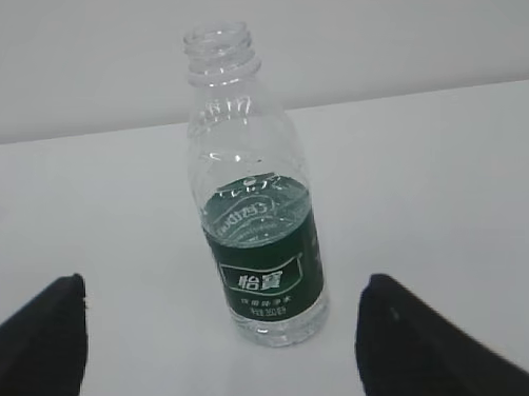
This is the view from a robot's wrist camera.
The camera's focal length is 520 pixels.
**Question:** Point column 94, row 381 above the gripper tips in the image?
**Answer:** No.

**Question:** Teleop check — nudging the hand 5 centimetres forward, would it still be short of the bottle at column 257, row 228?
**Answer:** Yes.

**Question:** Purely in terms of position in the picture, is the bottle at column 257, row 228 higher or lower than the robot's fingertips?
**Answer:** Higher.

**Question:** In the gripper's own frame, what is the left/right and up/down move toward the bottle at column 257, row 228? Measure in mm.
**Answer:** Right 21 millimetres, down 45 millimetres.

